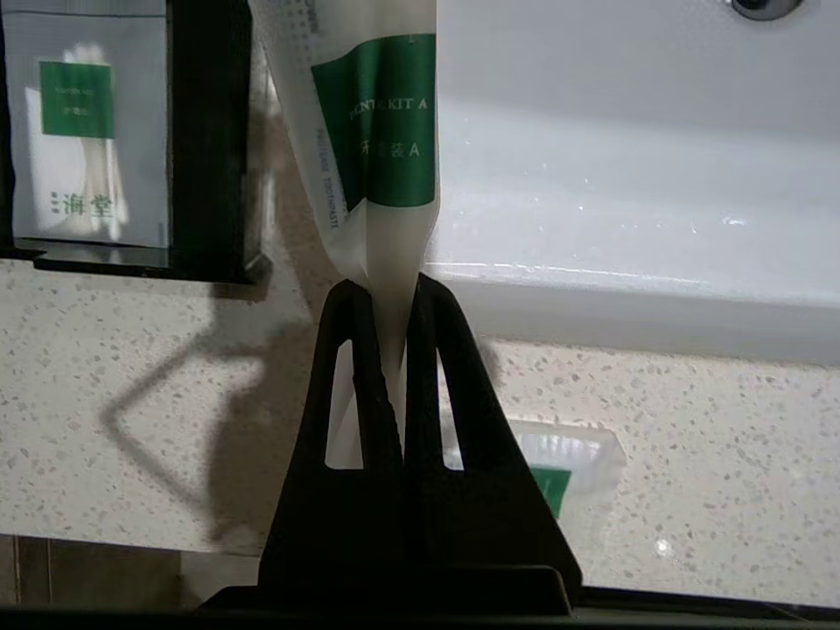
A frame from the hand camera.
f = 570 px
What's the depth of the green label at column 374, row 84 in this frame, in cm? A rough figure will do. about 11 cm
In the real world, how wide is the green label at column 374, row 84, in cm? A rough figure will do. about 2 cm
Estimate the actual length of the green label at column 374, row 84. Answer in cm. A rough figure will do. about 3 cm
